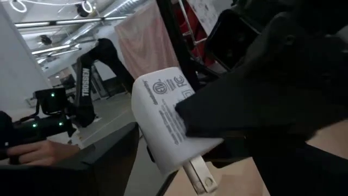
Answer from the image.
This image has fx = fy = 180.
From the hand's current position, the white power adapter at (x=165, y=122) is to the left.
